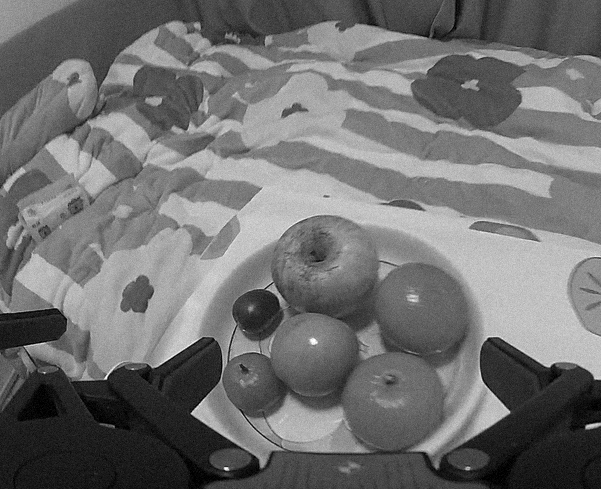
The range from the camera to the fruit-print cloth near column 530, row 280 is 11.2 inches.
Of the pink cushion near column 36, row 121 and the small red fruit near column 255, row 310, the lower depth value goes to the small red fruit.
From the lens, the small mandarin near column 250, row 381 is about 9.5 inches away.
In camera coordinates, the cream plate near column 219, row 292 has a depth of 11.7 inches.
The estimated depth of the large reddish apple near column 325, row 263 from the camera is 10.1 inches.
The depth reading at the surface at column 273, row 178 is 29.8 inches.
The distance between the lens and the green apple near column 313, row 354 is 9.0 inches.
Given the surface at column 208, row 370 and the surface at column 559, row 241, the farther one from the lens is the surface at column 559, row 241.
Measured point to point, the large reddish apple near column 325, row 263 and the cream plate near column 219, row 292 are 3.5 inches apart.
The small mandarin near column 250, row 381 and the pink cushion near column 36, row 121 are 37.5 inches apart.
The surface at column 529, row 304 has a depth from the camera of 10.6 inches.
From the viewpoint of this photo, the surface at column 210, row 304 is 11.4 inches away.
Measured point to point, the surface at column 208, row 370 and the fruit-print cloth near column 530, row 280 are 10.6 inches apart.
